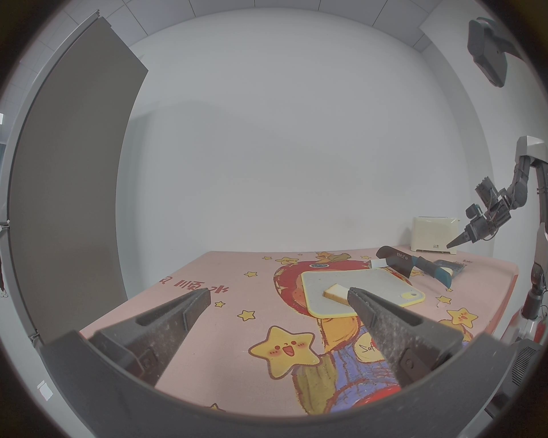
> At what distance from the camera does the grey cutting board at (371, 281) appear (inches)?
12.3 in.
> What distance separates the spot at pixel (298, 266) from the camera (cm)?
47.1 cm.
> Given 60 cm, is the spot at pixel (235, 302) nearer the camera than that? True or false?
True.
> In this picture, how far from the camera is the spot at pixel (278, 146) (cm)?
63.6 cm.
